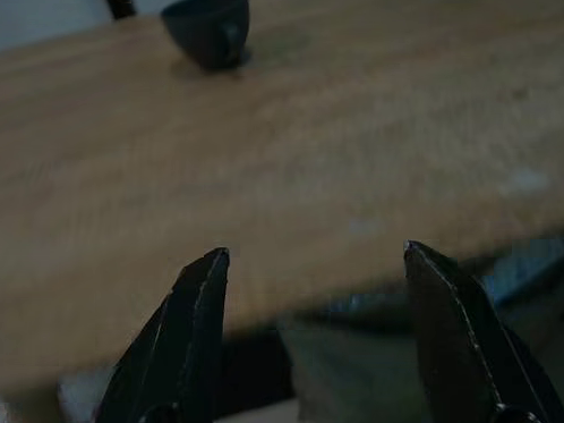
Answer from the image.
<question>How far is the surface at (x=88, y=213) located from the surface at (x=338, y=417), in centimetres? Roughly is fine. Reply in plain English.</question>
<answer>A string stretched from the surface at (x=88, y=213) to the surface at (x=338, y=417) would measure 66 centimetres.</answer>
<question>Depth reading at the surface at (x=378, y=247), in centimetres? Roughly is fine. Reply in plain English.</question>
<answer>The surface at (x=378, y=247) sits 22 centimetres from the camera.</answer>
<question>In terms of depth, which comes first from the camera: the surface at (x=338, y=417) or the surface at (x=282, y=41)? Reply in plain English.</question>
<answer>The surface at (x=338, y=417) and the surface at (x=282, y=41) differ in depth, and the closer of them is the surface at (x=282, y=41).</answer>
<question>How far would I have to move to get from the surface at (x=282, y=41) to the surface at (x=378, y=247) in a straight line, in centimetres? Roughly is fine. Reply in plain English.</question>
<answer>The real-world distance between the surface at (x=282, y=41) and the surface at (x=378, y=247) is approximately 34 centimetres.</answer>
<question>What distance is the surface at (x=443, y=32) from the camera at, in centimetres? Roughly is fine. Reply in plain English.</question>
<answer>The surface at (x=443, y=32) is at a depth of 42 centimetres.</answer>
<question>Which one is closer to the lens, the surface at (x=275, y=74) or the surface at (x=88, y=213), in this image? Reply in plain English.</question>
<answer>Comparing the surface at (x=275, y=74) and the surface at (x=88, y=213), the smaller distance from the camera belongs to the surface at (x=88, y=213).</answer>
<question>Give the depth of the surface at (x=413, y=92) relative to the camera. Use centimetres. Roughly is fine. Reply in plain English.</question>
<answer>The surface at (x=413, y=92) lies at roughly 34 centimetres from the camera.</answer>
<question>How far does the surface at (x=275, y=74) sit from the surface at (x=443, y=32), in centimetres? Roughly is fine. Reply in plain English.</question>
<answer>The 3D distance between the surface at (x=443, y=32) and the surface at (x=275, y=74) comes to 16 centimetres.</answer>
